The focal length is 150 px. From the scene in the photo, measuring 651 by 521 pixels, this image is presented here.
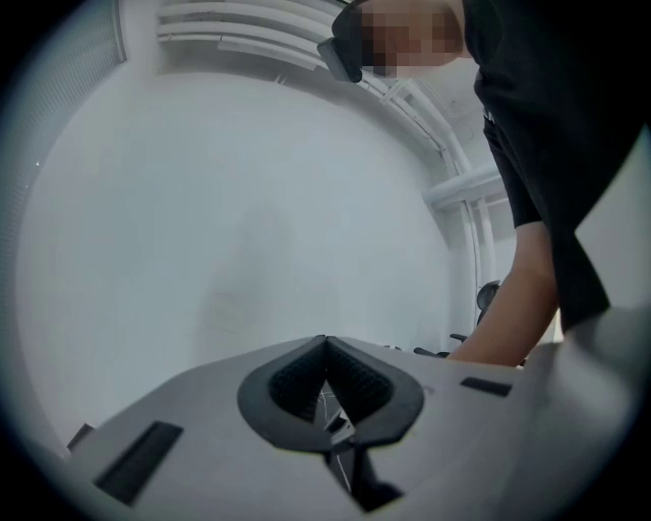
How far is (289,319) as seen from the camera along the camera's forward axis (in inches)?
27.28

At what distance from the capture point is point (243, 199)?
2.115ft

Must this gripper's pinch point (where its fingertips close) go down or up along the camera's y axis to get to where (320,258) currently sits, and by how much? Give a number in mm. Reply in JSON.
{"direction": "up", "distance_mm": 65}

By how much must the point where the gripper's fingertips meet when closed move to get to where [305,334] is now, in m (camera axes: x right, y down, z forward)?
(-0.109, 0.311, 0.609)

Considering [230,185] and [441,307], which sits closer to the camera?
[230,185]

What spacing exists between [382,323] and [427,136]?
191.8cm

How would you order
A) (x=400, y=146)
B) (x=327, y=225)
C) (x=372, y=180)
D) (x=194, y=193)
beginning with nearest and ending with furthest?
(x=194, y=193) < (x=327, y=225) < (x=372, y=180) < (x=400, y=146)

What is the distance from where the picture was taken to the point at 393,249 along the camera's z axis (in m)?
1.06

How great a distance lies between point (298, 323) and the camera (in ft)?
2.33

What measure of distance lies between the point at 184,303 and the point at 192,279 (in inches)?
4.27

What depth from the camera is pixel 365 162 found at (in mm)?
1039

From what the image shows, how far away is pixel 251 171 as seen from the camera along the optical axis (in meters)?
0.67

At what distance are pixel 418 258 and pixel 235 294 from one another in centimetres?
134.8

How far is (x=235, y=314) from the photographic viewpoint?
586 mm

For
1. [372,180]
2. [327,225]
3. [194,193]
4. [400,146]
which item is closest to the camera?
[194,193]

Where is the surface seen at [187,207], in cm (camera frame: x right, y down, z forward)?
(-60.7, -23.8, 52.0)

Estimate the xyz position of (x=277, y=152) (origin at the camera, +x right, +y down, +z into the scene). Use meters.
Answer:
(-0.274, -0.614, 0.736)

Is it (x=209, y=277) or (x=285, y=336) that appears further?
(x=285, y=336)

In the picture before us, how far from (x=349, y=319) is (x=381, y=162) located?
1.26 m

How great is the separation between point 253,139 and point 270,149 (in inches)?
4.31

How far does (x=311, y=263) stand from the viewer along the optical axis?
77.4 centimetres

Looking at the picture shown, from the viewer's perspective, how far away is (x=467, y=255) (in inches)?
48.06

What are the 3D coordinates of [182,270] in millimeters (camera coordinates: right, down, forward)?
(-591, 37, 498)

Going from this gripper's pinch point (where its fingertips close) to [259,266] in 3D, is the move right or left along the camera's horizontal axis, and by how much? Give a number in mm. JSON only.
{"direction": "left", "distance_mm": 305}

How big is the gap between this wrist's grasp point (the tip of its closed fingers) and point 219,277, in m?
0.65

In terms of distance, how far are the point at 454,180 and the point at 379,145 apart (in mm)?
758

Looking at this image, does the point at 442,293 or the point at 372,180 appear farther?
the point at 442,293
